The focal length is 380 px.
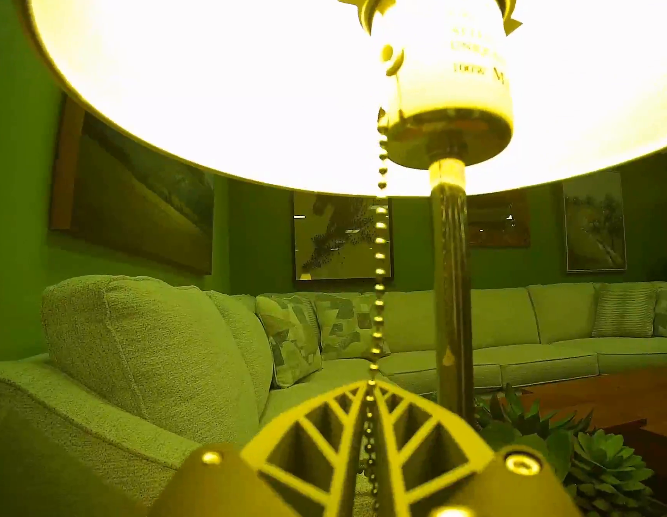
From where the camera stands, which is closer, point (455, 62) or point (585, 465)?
point (455, 62)

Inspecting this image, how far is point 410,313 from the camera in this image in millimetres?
2498

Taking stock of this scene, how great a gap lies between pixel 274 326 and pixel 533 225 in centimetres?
243.2

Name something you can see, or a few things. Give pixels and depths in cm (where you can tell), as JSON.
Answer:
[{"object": "thin beaded string", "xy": [380, 273]}, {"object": "chrome pole", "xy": [453, 300], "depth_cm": 11.8}]

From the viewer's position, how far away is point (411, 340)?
245.8 centimetres

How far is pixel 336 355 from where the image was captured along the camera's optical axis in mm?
2247

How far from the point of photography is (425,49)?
0.351 feet

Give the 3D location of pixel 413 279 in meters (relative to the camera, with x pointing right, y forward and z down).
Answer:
(0.606, 2.826, 0.151)

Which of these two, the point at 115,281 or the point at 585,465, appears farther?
the point at 115,281

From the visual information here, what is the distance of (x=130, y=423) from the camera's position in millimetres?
481

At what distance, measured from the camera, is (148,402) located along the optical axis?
545 millimetres

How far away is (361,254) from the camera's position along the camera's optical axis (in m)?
2.777

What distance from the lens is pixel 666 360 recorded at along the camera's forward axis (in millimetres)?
1861

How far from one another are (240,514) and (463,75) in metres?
0.120

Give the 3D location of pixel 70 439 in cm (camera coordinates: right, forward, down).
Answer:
(-32.8, 42.1, 21.8)

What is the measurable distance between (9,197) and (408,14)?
81.2cm

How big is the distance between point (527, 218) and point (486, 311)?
1.019 m

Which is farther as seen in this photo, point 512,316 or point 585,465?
point 512,316
